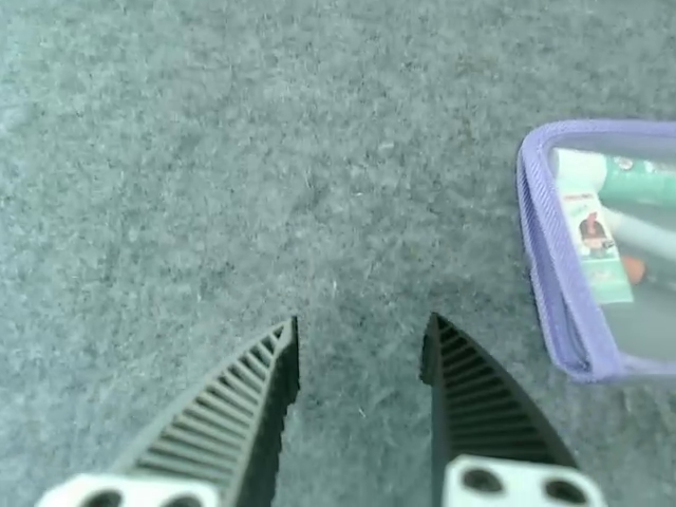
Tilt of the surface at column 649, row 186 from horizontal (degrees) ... 24
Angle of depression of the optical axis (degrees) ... 66
